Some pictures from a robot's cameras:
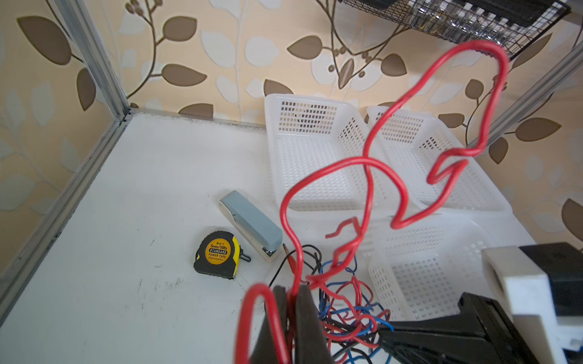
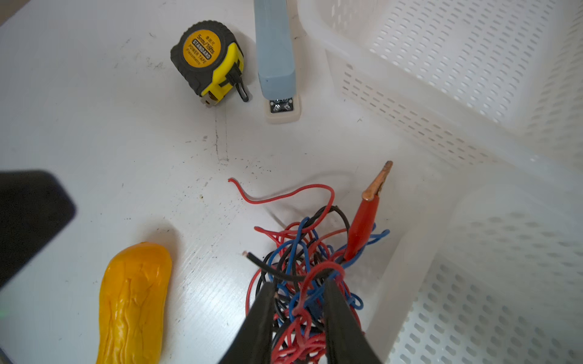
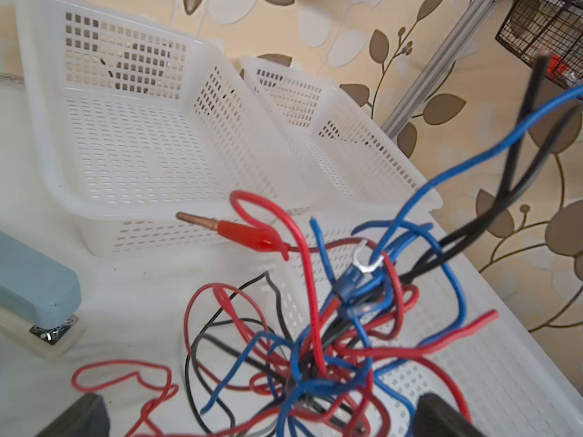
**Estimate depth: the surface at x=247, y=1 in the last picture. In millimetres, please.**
512 millimetres

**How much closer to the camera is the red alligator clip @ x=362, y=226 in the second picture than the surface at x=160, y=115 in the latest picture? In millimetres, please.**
353 millimetres

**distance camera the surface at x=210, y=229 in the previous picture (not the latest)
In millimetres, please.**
214 millimetres

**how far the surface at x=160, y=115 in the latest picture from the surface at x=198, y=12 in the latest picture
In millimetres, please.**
160 millimetres

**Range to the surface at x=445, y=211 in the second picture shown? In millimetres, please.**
112 millimetres

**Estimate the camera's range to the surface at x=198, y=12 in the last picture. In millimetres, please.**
486 millimetres

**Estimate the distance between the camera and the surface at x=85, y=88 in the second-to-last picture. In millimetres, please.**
245 millimetres

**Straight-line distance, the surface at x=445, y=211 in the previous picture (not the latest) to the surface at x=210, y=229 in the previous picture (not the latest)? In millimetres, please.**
204 millimetres

